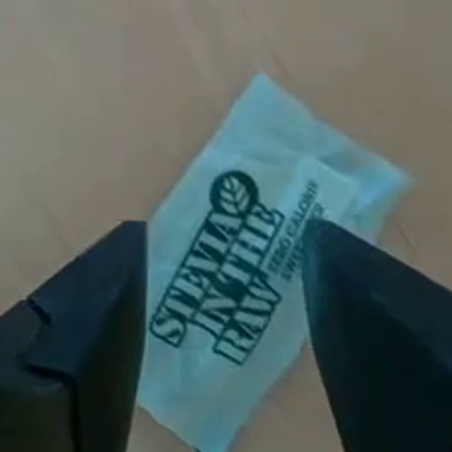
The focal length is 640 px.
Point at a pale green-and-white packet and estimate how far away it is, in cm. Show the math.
Pixel: (261, 253)
Endpoints: (142, 405), (333, 129)
Apparent size = sqrt((333 - 142)^2 + (405 - 129)^2) = 336 px
Physical size: about 6.2 cm
Distance = focal length * physical size / apparent size = 640 * 6.2 / 336 = 11.8 cm
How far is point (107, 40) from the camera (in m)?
0.124
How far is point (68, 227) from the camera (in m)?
0.122
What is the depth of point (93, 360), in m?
0.065
